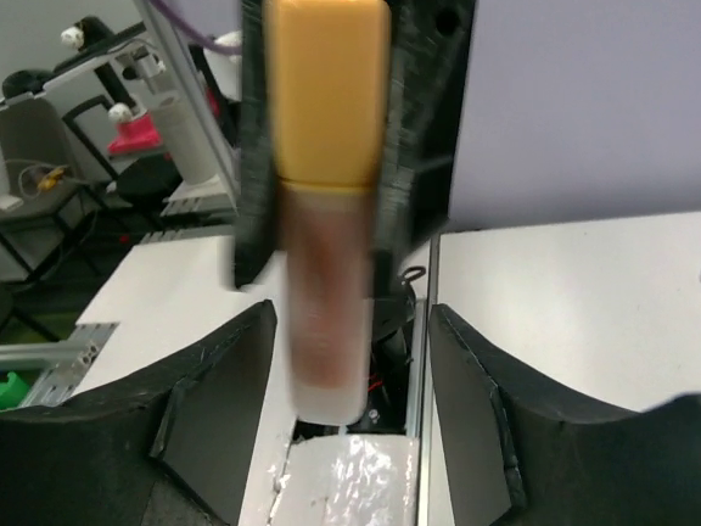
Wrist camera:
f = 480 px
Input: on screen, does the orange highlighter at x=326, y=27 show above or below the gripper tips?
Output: In the image, the orange highlighter at x=326, y=27 is above the gripper tips.
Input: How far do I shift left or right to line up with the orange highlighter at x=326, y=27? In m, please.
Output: 0.003 meters to the left, approximately.
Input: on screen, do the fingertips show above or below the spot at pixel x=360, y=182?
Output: In the photo, the fingertips are below the spot at pixel x=360, y=182.
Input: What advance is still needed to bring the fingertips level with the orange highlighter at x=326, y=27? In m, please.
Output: Looks like 0.015 meters.
